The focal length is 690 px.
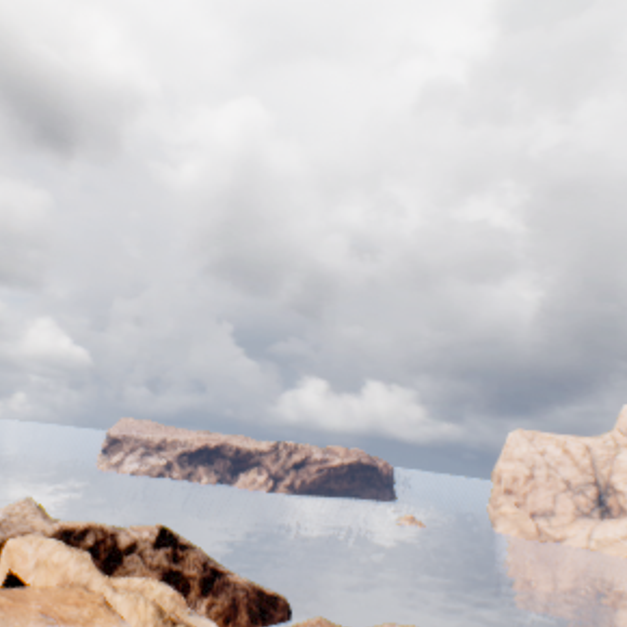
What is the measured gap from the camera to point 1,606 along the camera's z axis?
42.9 meters

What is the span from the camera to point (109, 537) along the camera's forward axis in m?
68.7

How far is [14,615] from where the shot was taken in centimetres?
4216

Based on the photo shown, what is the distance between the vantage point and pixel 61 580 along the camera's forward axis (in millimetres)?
52842

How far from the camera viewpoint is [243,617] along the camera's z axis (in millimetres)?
77328

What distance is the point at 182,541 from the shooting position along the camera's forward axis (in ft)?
252

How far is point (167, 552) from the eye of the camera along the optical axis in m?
73.5

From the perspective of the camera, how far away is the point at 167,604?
5630 cm
